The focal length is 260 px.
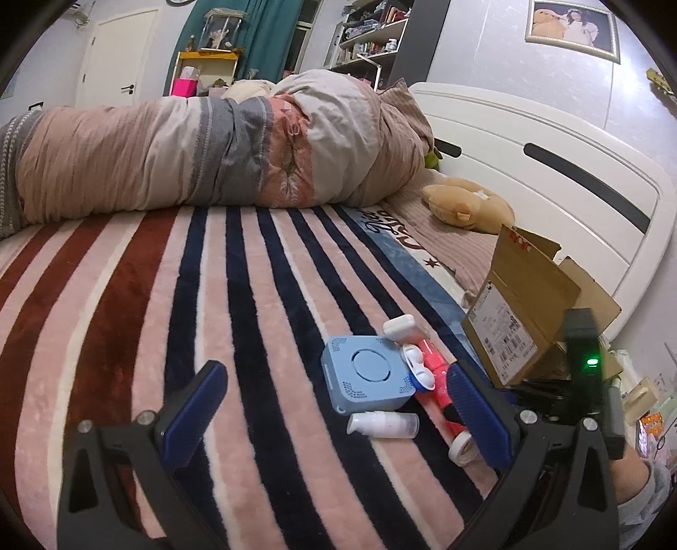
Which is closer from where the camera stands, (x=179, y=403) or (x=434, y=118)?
(x=179, y=403)

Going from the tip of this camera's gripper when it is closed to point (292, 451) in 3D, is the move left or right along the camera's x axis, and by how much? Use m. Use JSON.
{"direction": "left", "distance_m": 0.036}

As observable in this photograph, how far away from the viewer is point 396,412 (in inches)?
9.07

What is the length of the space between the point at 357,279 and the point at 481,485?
335 millimetres

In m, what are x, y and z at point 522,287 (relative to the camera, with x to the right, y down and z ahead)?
(0.226, 0.002, 0.259)

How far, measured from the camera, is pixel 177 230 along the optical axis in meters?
0.39

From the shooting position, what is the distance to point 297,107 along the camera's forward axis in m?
0.48

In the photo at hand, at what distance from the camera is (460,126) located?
2.950 ft

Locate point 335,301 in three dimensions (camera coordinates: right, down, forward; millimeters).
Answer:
(-3, 20, 350)

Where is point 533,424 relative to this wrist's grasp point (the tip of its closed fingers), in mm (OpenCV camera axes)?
(63, 10, -74)

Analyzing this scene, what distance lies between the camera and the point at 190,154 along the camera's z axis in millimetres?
374

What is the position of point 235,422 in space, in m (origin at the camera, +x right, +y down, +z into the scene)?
(-0.084, 0.112, 0.180)

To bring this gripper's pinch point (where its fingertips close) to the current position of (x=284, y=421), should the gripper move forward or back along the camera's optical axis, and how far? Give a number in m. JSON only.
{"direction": "forward", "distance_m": 0.065}

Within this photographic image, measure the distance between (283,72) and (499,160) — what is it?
247.5 centimetres

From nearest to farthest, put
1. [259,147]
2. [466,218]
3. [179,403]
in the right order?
[179,403], [259,147], [466,218]

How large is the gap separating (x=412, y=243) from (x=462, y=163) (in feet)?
2.07

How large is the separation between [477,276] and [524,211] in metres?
0.50

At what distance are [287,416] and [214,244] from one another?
0.31m

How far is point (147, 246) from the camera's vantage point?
0.33 metres

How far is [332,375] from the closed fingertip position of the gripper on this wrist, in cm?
10.9

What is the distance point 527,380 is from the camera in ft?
0.70

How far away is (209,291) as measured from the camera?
297 millimetres

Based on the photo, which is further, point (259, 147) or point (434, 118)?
point (434, 118)

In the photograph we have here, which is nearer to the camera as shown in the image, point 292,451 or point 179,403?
point 179,403

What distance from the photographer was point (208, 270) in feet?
1.08

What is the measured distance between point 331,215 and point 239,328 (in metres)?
0.42

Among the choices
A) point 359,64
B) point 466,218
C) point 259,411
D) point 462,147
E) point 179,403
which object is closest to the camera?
point 179,403
